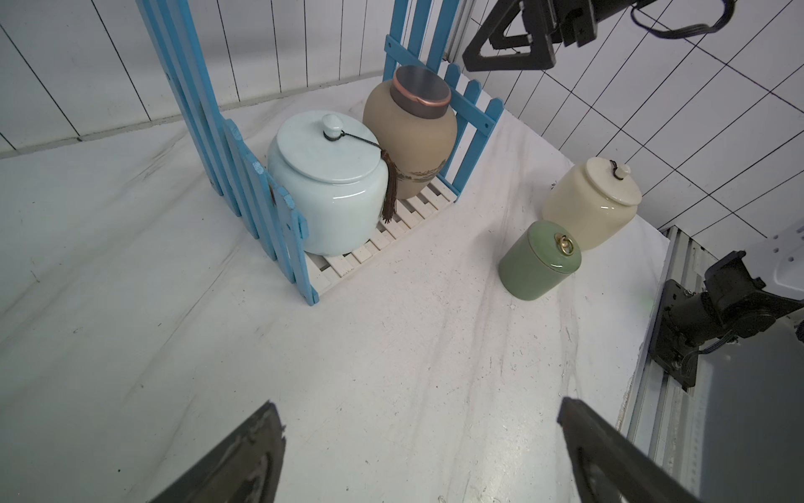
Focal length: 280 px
The vertical component of the brown jar's offset from the gripper axis, in the wrist image, is 7.2 centimetres up.
Along the tool axis, the brown jar sits beyond the tool tip by 29.2 centimetres.
The left-right offset of the brown jar with respect to the end effector is 0.7 centimetres to the left.
